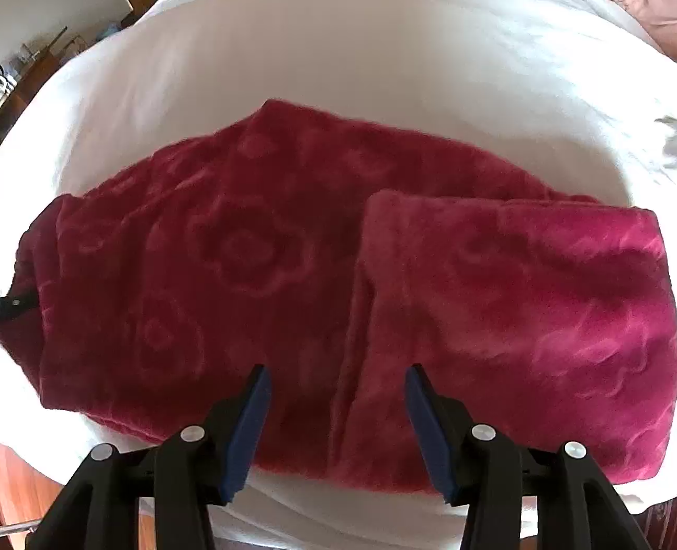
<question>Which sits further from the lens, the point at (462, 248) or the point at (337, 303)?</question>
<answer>the point at (337, 303)</answer>
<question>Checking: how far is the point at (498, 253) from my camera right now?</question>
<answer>16.2 cm</answer>
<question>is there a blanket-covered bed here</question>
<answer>yes</answer>
